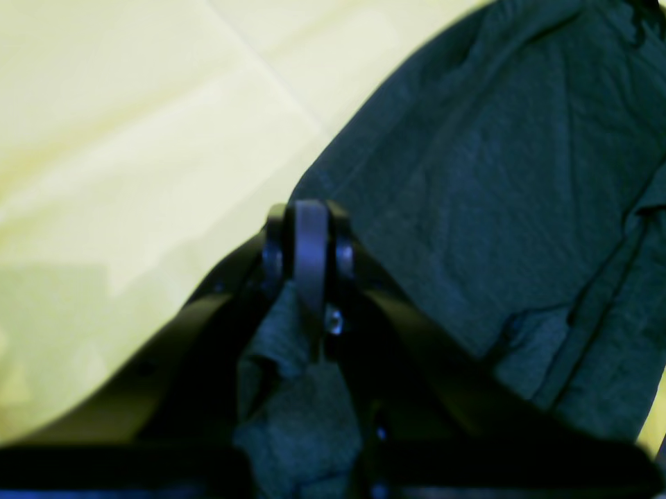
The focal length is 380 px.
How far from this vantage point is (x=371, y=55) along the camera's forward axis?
0.28m

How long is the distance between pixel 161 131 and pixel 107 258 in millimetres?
80

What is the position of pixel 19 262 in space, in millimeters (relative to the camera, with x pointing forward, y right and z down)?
(167, -150, 6)

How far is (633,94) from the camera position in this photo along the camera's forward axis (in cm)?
38.5

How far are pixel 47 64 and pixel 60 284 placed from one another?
0.418 ft

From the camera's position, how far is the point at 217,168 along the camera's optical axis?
215 mm

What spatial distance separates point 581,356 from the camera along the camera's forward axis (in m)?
0.26

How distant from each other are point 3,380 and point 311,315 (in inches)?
6.12

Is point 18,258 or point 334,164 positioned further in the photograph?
point 334,164

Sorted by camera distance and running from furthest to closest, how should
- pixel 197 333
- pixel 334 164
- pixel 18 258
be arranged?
1. pixel 334 164
2. pixel 18 258
3. pixel 197 333

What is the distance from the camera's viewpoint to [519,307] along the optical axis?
0.851ft

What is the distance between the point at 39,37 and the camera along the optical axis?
0.656 feet

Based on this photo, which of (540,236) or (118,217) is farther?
(540,236)

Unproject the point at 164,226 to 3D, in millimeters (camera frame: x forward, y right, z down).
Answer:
(195, -91, -12)

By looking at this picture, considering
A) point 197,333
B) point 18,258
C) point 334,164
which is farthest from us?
point 334,164

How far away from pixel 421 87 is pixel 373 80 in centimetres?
3.9

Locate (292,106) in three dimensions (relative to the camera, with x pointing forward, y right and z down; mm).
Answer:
(245, -27, -93)

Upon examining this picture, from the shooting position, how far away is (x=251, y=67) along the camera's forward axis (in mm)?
243

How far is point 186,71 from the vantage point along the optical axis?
226 millimetres

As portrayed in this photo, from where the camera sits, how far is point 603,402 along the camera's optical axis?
25.6cm

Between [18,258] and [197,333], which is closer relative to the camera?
[197,333]

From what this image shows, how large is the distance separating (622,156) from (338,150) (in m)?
0.27

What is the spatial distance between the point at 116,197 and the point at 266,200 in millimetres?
81
